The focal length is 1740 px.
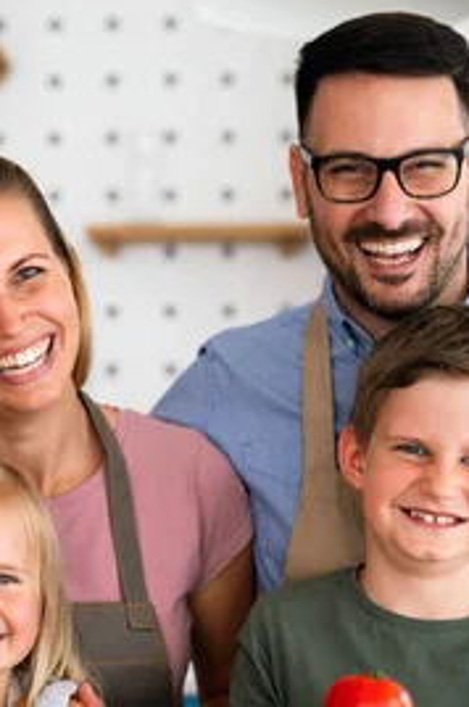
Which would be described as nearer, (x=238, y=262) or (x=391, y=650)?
(x=391, y=650)

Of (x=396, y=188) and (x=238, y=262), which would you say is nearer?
(x=396, y=188)

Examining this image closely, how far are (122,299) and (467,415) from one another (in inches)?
128

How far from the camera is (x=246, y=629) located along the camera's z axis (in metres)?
1.39

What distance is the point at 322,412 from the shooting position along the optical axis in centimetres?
159

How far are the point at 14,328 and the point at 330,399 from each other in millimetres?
306

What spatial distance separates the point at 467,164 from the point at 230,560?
1.36ft

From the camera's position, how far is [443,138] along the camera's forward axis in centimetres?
154

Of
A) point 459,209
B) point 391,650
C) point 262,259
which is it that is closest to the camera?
point 391,650

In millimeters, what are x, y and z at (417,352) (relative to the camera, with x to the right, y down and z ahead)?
(143, -1, 1362)

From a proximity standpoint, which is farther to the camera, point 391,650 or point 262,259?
point 262,259

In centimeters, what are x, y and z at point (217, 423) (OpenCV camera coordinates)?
(-2, 7, 166)

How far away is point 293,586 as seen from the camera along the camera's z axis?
1.40 m

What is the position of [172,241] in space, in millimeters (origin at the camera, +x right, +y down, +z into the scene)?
(-156, -281, 4412)

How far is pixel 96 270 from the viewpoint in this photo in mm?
4548

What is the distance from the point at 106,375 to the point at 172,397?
278 centimetres

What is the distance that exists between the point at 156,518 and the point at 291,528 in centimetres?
12

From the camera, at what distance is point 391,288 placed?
1.54 metres

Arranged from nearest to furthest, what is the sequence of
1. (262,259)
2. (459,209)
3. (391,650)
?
(391,650), (459,209), (262,259)

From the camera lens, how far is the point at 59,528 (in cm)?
155

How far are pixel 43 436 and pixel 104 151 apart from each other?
3071 mm

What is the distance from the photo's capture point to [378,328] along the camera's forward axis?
159cm

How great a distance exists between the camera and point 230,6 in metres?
1.91
